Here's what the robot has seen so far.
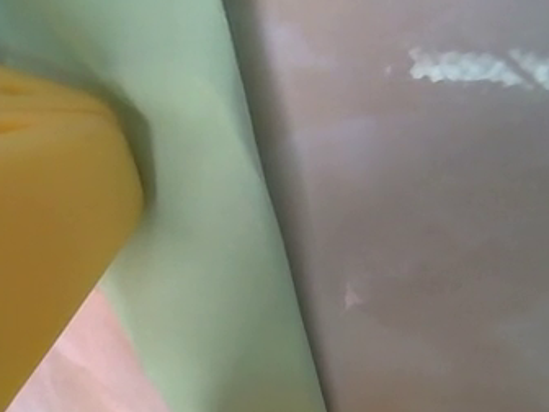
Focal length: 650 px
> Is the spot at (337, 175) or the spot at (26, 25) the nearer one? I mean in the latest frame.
The spot at (337, 175)
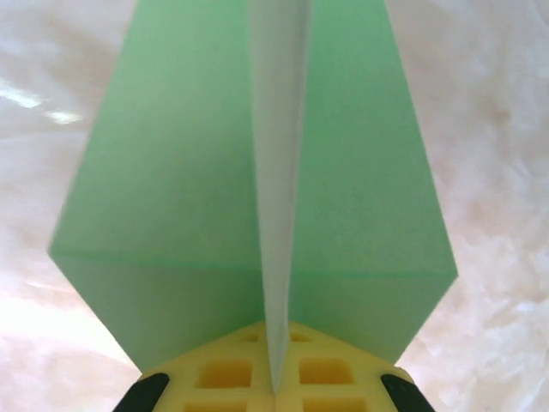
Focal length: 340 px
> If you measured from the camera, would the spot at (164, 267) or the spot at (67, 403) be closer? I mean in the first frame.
The spot at (164, 267)
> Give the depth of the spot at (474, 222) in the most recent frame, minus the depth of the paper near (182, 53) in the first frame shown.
3.6 inches
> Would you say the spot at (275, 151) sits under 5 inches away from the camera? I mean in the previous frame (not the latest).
Yes
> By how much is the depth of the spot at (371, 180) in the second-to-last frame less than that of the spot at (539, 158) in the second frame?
4.2 inches
